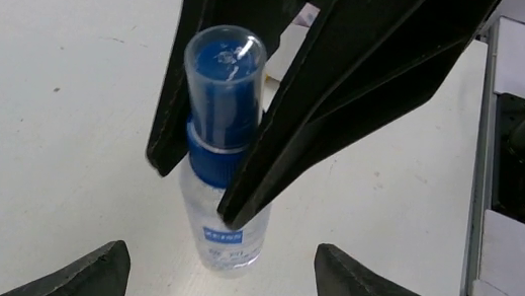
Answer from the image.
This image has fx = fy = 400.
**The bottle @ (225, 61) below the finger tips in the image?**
No.

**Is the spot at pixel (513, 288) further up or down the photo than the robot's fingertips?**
The spot at pixel (513, 288) is further down in the photo.

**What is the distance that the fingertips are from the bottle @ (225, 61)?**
3.2 inches away.

